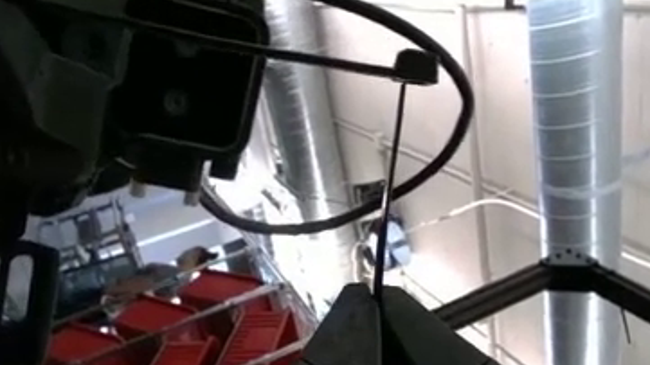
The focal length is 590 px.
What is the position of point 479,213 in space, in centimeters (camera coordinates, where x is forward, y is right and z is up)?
(342.2, 90.5, -18.3)

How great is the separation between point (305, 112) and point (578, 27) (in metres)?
2.968

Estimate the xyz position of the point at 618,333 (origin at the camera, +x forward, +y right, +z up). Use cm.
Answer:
(226.6, 115.5, -59.7)

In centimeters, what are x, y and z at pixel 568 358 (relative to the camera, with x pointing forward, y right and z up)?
(230.7, 97.5, -71.0)

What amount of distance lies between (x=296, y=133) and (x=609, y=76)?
3.053 metres

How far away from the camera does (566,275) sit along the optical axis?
2.756 ft

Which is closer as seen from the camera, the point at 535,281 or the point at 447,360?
the point at 447,360

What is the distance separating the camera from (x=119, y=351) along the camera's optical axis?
2330mm

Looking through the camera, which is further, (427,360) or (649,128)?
(649,128)

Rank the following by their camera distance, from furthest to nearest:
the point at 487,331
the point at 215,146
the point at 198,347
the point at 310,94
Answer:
the point at 310,94
the point at 487,331
the point at 198,347
the point at 215,146

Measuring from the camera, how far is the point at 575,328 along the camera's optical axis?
2242mm

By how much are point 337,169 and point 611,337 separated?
116.57 inches

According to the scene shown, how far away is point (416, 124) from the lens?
3862 mm

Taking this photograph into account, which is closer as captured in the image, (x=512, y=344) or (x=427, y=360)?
(x=427, y=360)

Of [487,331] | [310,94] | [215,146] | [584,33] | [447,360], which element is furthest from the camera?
[310,94]

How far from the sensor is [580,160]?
2015 millimetres

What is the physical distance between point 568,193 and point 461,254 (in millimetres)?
1664

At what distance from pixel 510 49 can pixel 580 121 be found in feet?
2.973

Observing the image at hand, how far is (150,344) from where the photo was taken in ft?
7.797

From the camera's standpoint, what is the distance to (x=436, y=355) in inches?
2.92

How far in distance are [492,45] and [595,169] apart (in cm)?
106.7

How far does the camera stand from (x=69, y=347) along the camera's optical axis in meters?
2.465

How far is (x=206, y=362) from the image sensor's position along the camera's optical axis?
2.159 m
